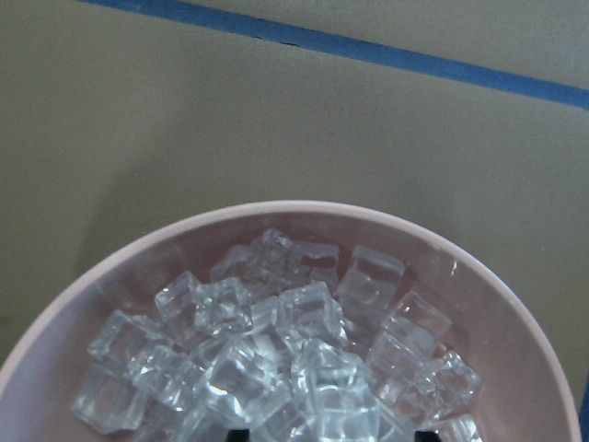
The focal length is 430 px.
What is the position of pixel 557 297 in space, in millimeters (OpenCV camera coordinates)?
(151, 45, 245)

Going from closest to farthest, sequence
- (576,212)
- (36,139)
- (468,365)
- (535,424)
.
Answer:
(535,424)
(468,365)
(36,139)
(576,212)

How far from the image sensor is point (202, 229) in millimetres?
133

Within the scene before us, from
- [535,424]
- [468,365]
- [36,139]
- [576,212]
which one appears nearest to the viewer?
[535,424]

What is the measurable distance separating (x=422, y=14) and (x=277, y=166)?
0.367 ft

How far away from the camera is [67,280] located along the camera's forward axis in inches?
8.74

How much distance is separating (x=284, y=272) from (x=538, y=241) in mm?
155

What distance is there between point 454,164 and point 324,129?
0.07 metres

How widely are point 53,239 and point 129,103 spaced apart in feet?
0.26

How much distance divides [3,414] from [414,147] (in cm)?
21.0

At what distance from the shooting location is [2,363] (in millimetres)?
222

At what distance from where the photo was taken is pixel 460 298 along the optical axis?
0.547 feet

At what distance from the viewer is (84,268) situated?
222mm

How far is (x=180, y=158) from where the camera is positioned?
0.22 metres

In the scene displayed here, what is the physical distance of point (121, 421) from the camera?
0.593 feet

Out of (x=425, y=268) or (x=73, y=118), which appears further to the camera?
(x=73, y=118)

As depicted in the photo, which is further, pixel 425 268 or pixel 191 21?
pixel 191 21

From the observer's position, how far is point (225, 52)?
0.22m

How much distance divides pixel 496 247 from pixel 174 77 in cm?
19.7

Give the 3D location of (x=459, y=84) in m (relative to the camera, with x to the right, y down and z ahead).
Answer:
(0.089, -0.073, 0.231)

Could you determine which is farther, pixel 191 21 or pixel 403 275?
pixel 191 21

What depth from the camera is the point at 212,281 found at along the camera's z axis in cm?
18.3

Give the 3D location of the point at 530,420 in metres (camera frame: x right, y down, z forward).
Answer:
(0.089, 0.076, 0.161)
